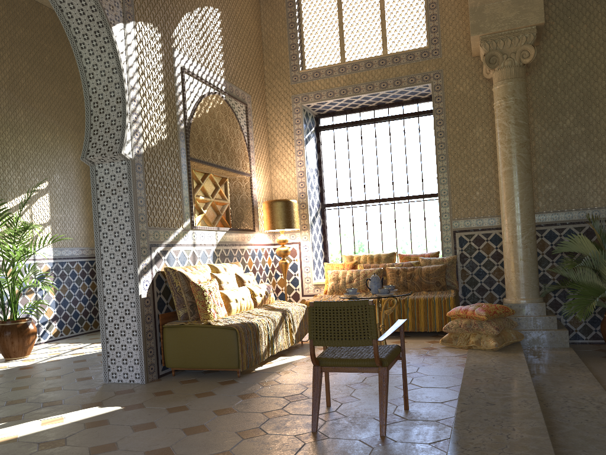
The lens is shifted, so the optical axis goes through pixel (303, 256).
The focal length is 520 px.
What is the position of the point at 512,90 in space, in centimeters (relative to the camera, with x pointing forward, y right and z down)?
(933, 372, -296)

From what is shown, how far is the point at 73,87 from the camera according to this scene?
13267mm

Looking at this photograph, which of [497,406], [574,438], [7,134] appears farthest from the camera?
[7,134]

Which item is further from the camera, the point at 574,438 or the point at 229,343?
the point at 229,343

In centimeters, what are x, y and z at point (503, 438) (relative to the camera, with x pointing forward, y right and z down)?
(440, 169, 153)

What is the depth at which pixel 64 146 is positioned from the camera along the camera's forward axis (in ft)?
42.2

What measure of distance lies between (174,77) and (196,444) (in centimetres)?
597

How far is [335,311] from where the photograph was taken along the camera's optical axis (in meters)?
4.79

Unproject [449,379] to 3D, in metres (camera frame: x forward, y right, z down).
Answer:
(6.46, 1.81, 1.51)

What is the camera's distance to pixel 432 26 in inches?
419

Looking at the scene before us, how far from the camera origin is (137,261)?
23.6ft

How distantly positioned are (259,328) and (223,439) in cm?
297

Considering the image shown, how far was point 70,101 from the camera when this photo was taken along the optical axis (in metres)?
13.2

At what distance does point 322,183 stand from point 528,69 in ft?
16.3

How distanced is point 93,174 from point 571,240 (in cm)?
773

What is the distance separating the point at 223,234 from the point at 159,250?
2.02 metres

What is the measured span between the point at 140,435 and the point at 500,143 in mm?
7785

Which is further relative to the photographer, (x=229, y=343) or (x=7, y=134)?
(x=7, y=134)

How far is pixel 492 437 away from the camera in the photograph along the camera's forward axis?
444cm

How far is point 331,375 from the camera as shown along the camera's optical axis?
7.03 meters

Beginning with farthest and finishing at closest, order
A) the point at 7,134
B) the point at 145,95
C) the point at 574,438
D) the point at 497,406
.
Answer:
the point at 7,134, the point at 145,95, the point at 497,406, the point at 574,438

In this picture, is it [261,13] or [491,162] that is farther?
[261,13]

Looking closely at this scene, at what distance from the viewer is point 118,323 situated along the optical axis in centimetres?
735
